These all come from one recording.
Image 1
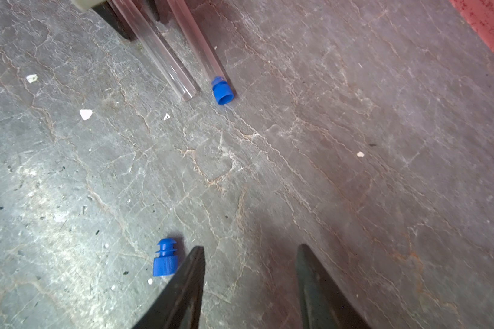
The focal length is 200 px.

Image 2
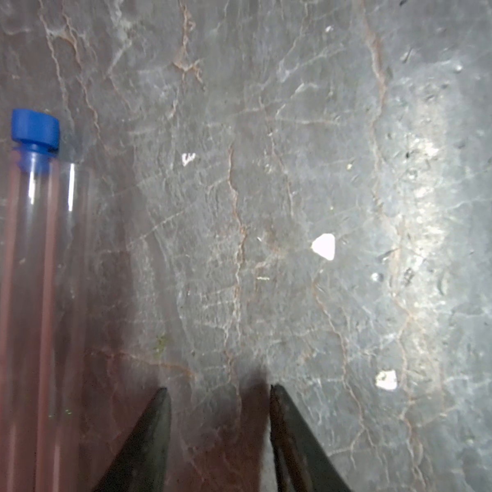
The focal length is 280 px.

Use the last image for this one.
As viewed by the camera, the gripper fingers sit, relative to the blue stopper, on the right.
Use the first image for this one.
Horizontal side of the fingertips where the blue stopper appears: left
